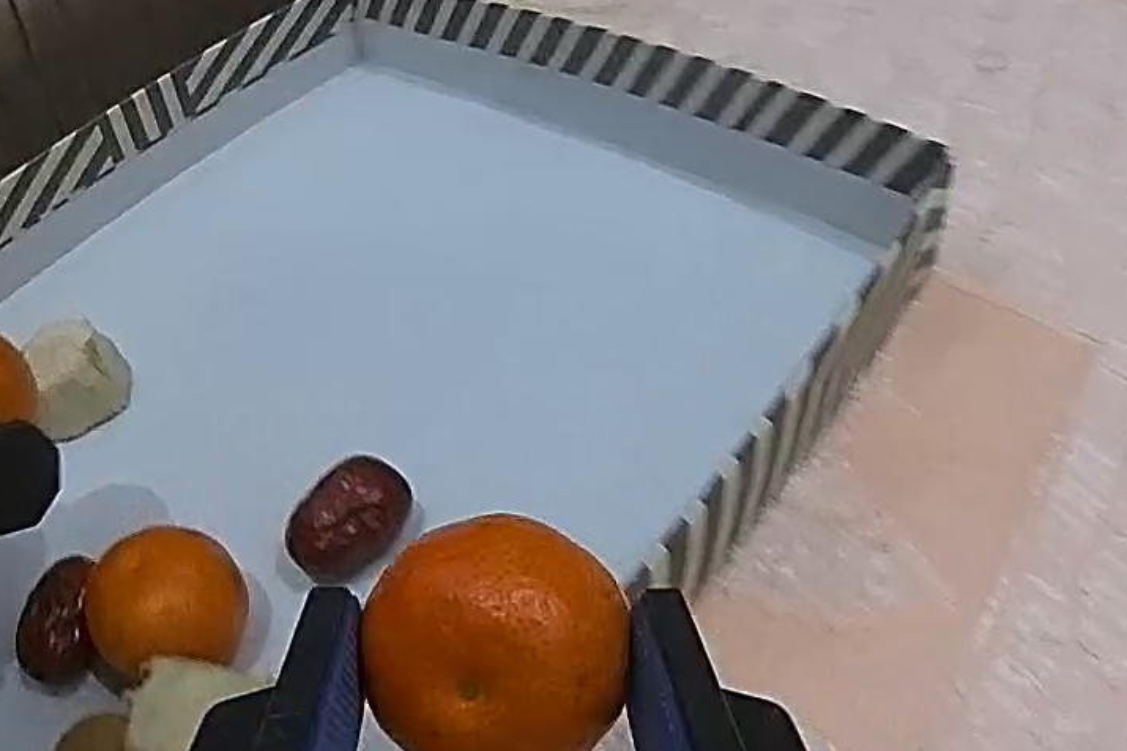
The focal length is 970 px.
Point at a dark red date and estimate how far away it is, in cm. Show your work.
Position in the image: (342, 530)
Edge pixels: (300, 569), (397, 472)
Size in the image = √((397 - 300)² + (569 - 472)²) = 137 px
Real size ≈ 2.8 cm
Depth = focal length · real size / size in the image = 970 · 2.8 / 137 = 19.8 cm
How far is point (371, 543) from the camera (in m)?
0.191
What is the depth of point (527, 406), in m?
0.225
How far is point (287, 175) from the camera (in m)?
0.305
